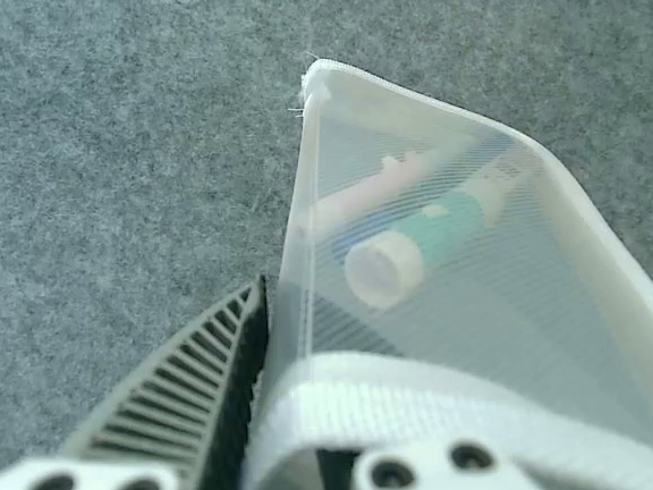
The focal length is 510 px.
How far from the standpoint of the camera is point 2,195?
233 millimetres

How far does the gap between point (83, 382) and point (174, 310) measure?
5.1cm

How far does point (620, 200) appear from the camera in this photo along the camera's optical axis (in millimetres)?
254

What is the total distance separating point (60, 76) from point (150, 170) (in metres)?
0.06

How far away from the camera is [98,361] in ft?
0.77

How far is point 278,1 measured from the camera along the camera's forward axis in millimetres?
245

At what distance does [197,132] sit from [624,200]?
21.0 centimetres

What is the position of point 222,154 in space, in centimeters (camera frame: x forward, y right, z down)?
(24.0, -4.9, -4.2)

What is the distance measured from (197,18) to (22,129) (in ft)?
0.31

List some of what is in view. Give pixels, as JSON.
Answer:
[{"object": "green tube", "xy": [450, 219]}, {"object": "pink pen", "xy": [361, 194]}, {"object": "pouch", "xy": [450, 303]}]

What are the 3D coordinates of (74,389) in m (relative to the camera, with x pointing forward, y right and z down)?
(0.232, -0.114, 0.065)

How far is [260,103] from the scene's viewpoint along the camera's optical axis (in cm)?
24.2

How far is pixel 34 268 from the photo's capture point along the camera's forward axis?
23.3 centimetres

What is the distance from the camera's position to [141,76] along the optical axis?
239 millimetres

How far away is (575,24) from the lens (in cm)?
25.7
